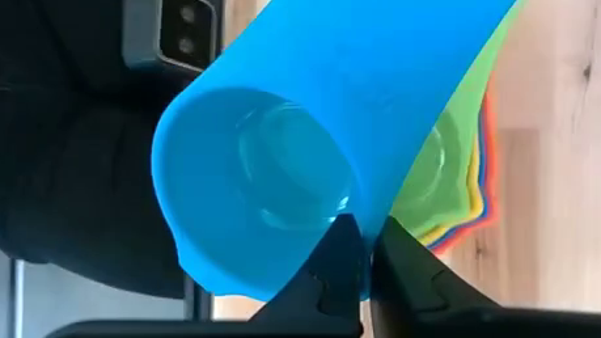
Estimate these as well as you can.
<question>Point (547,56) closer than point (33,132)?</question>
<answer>Yes</answer>
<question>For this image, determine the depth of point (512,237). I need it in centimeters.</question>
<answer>Around 19.8 centimetres</answer>
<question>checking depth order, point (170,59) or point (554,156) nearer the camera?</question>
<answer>Point (554,156)</answer>
